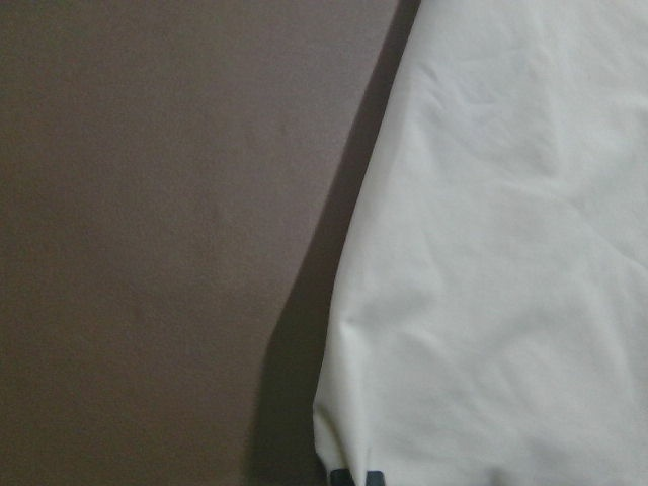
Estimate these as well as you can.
Between the surface at (345, 127) and the surface at (628, 194), the greater distance from the camera belongs to the surface at (628, 194).
Measured in 3D, the distance from the surface at (628, 194) to the surface at (222, 18) is 20.8 cm.
The distance from the camera to the surface at (47, 309) is 12.6 cm.
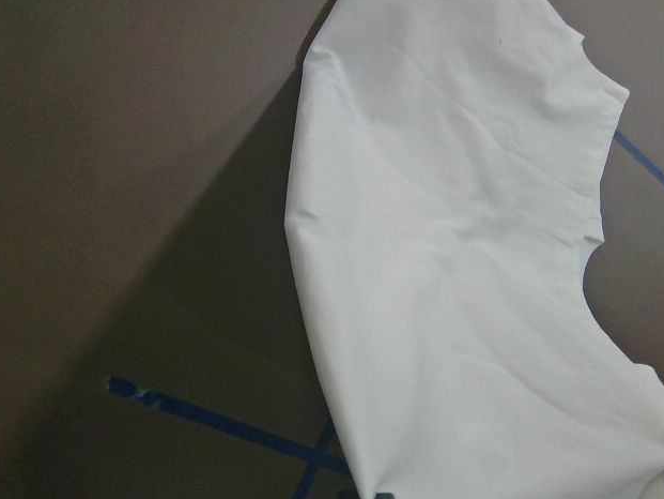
Between the surface at (236, 332) and the surface at (520, 137), the greater distance from the camera belongs to the surface at (520, 137).
Measured in 3D, the distance from the surface at (577, 153) to the surface at (77, 438) is 47.3 cm.
The distance from the camera to the surface at (77, 438) is 30.6 cm.
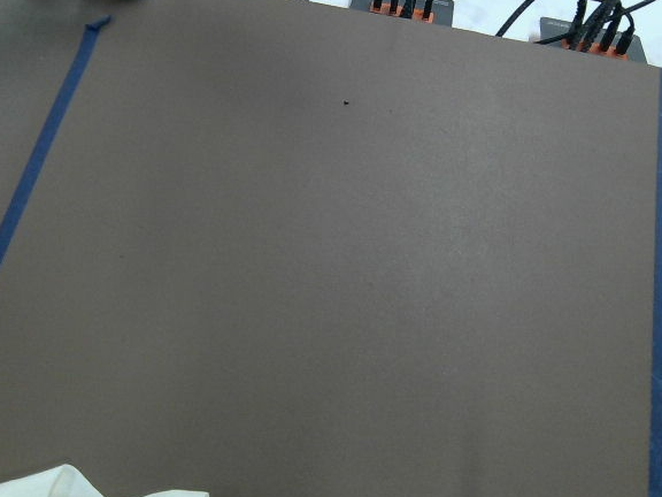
Between the surface at (474, 186) and the surface at (30, 476), the greater distance from the camera belongs to the surface at (474, 186).
Measured in 3D, the distance from the surface at (474, 186) to the surface at (254, 137) is 14.8 cm.
The distance from the camera to the surface at (254, 137) is 35.2 cm.
